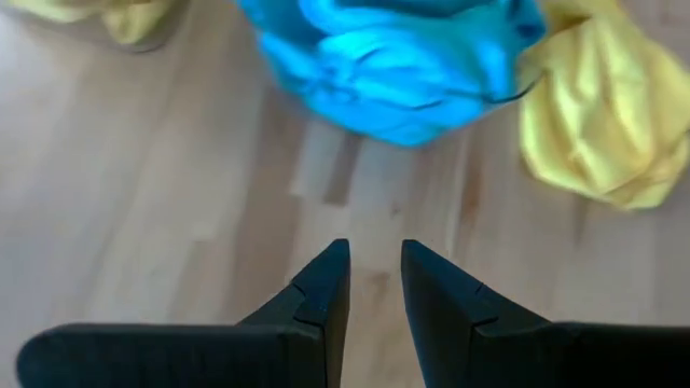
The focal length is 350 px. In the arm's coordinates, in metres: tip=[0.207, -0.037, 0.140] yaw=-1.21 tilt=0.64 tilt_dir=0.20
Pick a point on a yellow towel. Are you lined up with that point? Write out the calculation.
Yellow towel: pixel (605, 119)
Spot straight below the gripper: (338, 280)
Offset right in the image ≈ 0.221 m
Offset up in the image ≈ 0.132 m
Image right, in the arm's axes = (cos(yaw), sin(yaw)) = (cos(-1.21), sin(-1.21)) = (0.353, -0.936)
Image up, in the arm's axes = (-sin(yaw), cos(yaw)) = (0.936, 0.353)
Move = offset right × image right + offset up × image up = 0.221 × (0.353, -0.936) + 0.132 × (0.936, 0.353) = (0.202, -0.160) m
Goal = tip + move = (0.207, -0.037) + (0.202, -0.160) = (0.409, -0.197) m
Length of the move = √(0.202² + (-0.160)²) = 0.258 m
Lined up (within 0.02 m)? 0.258 ≥ 0.02, so no
